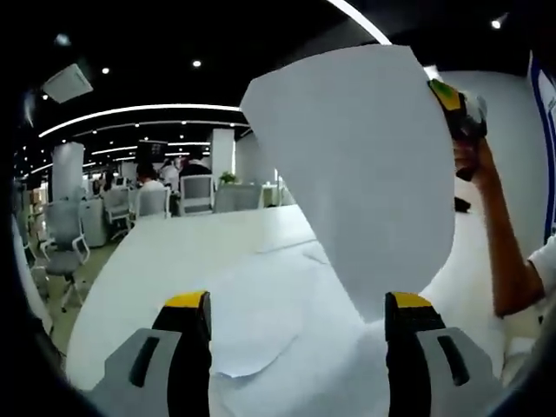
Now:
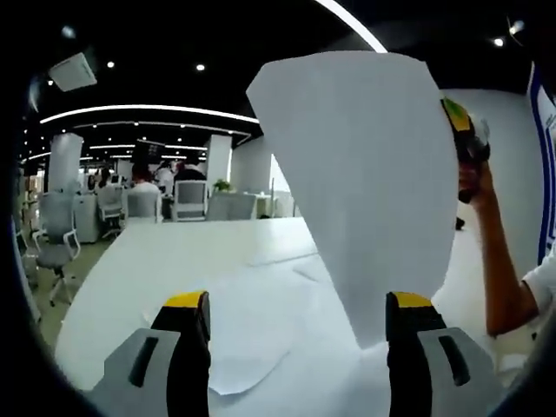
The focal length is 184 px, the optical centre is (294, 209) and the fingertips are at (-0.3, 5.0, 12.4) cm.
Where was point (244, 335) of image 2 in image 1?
[252, 321]
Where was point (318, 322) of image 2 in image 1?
[326, 303]
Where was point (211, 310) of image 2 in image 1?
[212, 309]
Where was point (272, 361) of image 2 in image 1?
[280, 345]
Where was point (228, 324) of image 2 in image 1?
[236, 311]
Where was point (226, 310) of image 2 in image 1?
[234, 298]
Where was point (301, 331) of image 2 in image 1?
[308, 313]
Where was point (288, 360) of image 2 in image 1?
[296, 342]
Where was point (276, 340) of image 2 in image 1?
[284, 324]
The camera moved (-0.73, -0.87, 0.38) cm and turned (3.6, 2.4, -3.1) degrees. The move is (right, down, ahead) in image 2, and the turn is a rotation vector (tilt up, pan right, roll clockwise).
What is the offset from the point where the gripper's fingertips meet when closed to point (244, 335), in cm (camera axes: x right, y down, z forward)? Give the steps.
Same point in image 1: (252, 321)
Lens distortion: too large to triangulate
Depth by eye ≈ 20.7 cm
Right of the camera ≈ -7.2 cm
Down from the camera ≈ 18.0 cm
From the fingertips = (right, down, depth) − fingertips = (-7.2, 18.0, 20.7) − (-0.3, 5.0, 12.4) = (-6.9, 13.0, 8.3) cm
Between the fingers? no
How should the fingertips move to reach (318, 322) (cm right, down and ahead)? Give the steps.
Same point in image 1: (326, 303)
Lens distortion: too large to triangulate
Depth by eye ≈ 25.1 cm
Right of the camera ≈ 3.7 cm
Down from the camera ≈ 18.2 cm
From the fingertips = (right, down, depth) − fingertips = (3.7, 18.2, 25.1) − (-0.3, 5.0, 12.4) = (4.0, 13.2, 12.7) cm
Between the fingers? no
